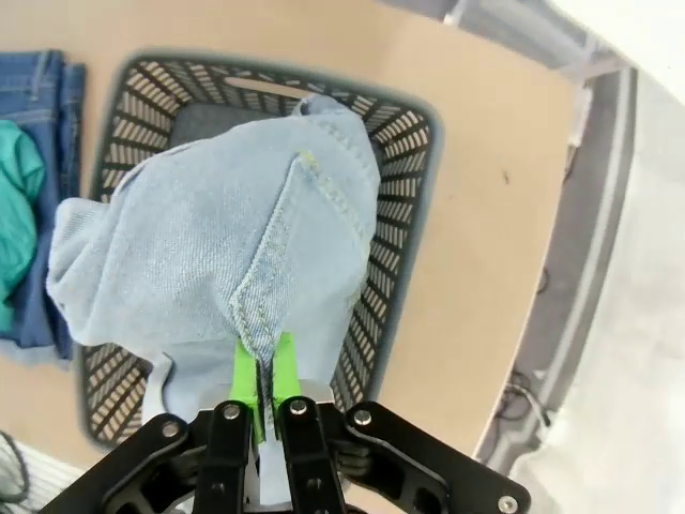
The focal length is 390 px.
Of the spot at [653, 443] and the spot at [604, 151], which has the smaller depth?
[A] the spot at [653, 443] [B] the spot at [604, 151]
A
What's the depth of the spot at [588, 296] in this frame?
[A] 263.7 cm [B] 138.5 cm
B
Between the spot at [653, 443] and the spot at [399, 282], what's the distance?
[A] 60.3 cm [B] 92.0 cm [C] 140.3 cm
C
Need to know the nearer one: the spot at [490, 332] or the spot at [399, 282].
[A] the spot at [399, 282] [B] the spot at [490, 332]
A
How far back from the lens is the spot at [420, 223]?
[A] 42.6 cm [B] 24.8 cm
B
